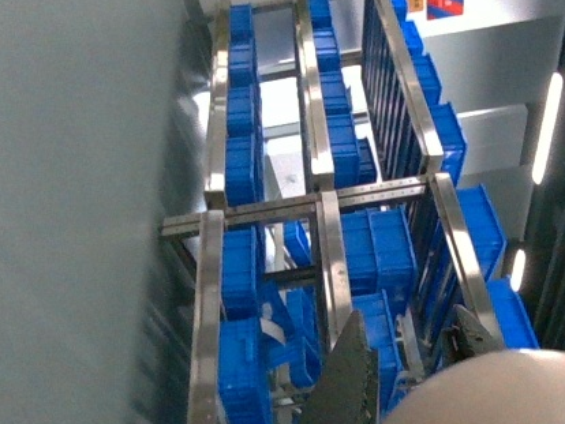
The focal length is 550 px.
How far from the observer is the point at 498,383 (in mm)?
77

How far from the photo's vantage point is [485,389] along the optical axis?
0.08 meters

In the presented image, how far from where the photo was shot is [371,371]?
0.304ft

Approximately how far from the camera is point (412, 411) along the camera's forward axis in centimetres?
8.0

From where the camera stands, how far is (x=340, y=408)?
8.5 centimetres

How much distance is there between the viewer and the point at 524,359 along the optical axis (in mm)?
79

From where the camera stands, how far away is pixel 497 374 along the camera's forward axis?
78 mm

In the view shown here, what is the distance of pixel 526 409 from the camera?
7.1 cm

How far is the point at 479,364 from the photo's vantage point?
0.08 m

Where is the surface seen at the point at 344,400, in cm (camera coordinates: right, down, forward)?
(1.0, 3.0, 8.6)
